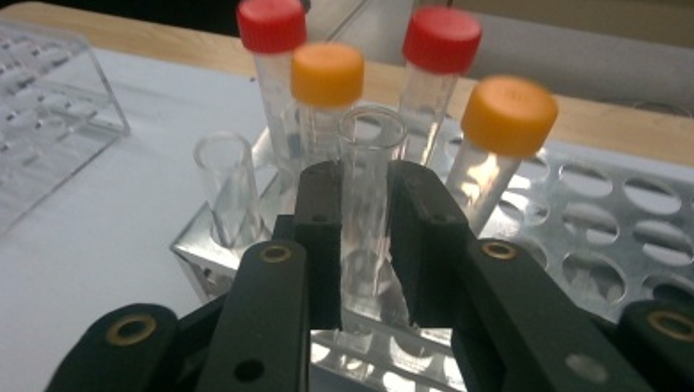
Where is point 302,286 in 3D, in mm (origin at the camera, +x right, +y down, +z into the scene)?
(-8, 15, 65)

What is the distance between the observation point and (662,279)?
12.3 cm

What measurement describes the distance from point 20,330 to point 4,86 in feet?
0.417

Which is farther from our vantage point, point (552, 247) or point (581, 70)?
point (581, 70)

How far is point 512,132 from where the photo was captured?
3.57 inches

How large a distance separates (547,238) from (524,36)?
2.147 meters

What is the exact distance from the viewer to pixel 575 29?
1.240 m

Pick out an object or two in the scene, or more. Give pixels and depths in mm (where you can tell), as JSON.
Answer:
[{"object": "uncapped clear tube", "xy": [368, 199]}, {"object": "metal rack", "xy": [583, 252], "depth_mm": 129}]

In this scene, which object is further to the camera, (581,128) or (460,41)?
(581,128)

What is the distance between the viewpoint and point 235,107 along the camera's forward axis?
307mm

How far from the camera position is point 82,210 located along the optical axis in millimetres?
231

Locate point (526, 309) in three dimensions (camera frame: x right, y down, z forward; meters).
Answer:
(0.027, 0.017, 0.059)

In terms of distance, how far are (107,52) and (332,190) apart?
38.3 cm

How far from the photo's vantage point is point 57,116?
0.801 ft

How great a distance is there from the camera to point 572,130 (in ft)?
1.077

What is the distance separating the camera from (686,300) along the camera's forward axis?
11.8cm

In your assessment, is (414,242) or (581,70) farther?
(581,70)

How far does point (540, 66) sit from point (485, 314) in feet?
6.469
